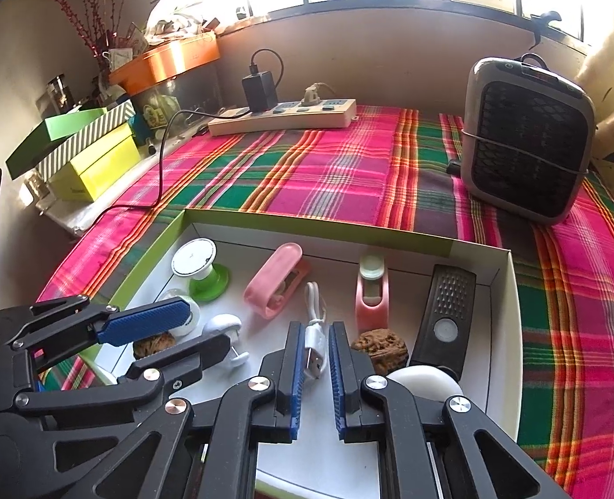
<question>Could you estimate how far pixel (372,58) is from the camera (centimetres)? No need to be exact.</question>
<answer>41 centimetres.</answer>
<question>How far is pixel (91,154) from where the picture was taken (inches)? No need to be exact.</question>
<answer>14 inches.</answer>
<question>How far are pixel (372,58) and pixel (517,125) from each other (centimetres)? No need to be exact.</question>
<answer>38 centimetres.</answer>
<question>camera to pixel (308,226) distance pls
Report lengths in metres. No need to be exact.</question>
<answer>0.17 metres.</answer>
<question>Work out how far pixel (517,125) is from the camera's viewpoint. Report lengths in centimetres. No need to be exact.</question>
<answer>14 centimetres.</answer>
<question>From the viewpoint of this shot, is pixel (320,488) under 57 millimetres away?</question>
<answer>No.</answer>
